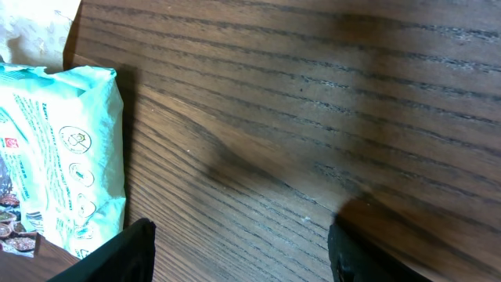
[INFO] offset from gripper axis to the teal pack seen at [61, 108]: left by 8 cm / up by 4 cm
